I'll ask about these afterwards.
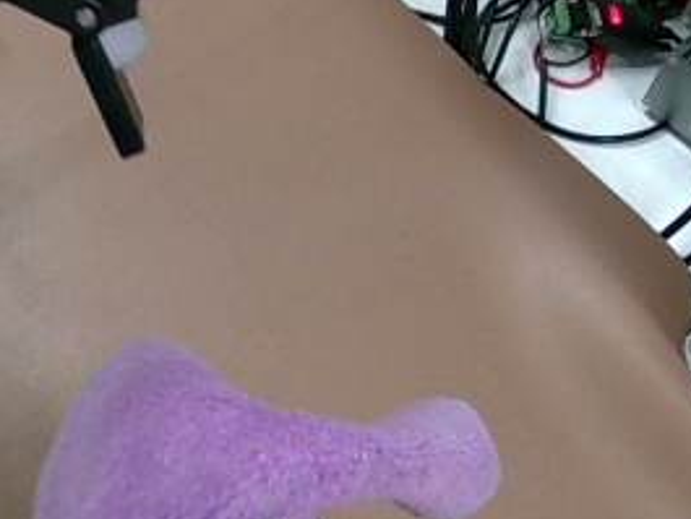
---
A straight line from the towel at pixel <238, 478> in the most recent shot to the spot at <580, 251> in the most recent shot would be 18.4 in long.
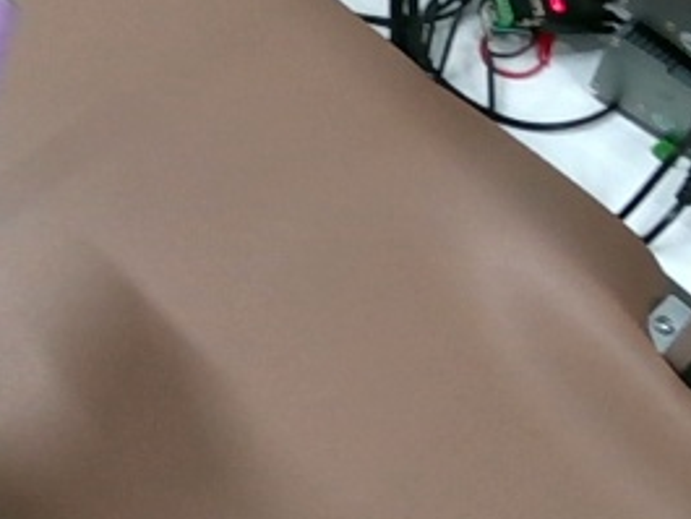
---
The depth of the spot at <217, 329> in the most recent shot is 22.2 in.
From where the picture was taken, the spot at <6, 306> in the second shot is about 22.2 in away.
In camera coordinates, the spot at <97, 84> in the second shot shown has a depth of 25.2 in.
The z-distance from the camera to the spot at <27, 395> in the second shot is 21.2 in.
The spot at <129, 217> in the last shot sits 23.4 in from the camera.
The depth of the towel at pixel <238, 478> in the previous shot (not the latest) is 6.3 in.
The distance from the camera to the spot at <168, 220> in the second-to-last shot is 23.1 in.
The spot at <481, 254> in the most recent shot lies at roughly 23.4 in from the camera.
